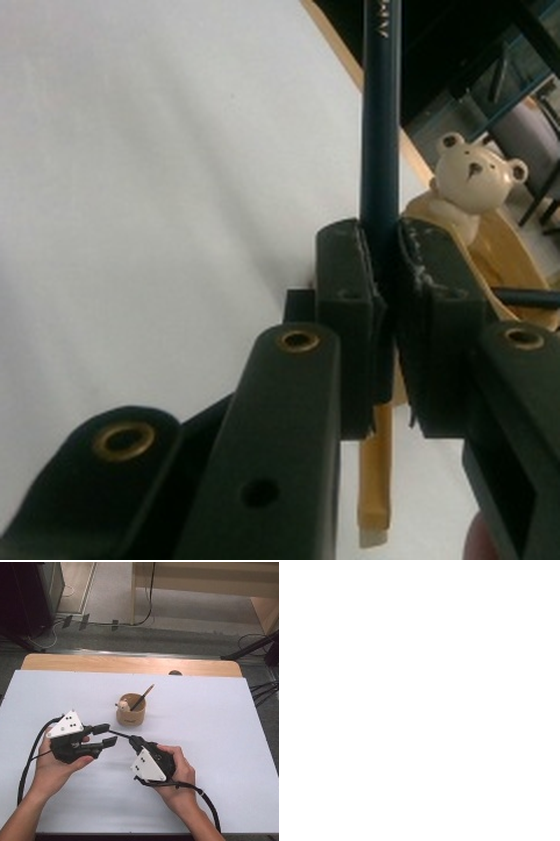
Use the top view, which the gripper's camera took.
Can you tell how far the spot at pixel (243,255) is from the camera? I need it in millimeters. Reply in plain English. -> From where the picture was taken, the spot at pixel (243,255) is about 225 mm away.
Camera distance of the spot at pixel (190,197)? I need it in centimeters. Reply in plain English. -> From where the picture was taken, the spot at pixel (190,197) is about 22.6 cm away.
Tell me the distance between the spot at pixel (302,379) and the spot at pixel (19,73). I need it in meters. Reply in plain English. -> distance from the spot at pixel (302,379) to the spot at pixel (19,73) is roughly 0.195 m
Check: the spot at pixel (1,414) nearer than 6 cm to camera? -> No.
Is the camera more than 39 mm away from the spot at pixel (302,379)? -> Yes.
